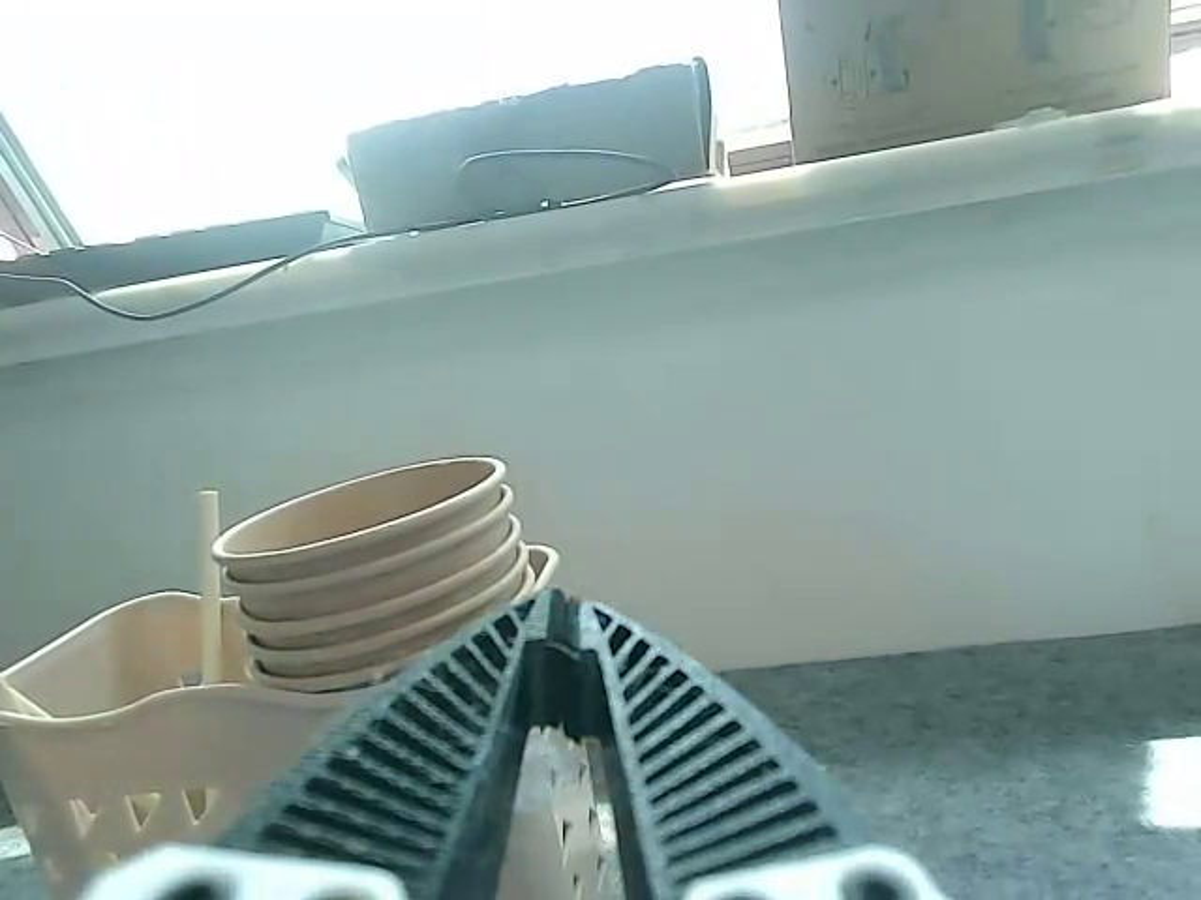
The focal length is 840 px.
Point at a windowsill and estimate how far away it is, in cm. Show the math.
Position in the image: (1149, 139)
Opposite edges: (595, 205), (605, 265)
Apparent size = √((605 − 595)² + (265 − 205)²) = 61 px
Real size ≈ 3.0 cm
Depth = focal length × real size ÷ apparent size = 840 × 3.0 ÷ 61 = 41.3 cm
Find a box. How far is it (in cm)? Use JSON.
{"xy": [886, 74], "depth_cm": 45.6}
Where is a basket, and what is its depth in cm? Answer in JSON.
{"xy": [126, 758], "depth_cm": 20.5}
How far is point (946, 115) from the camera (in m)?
0.455
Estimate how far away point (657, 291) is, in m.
0.460
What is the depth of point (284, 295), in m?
0.458
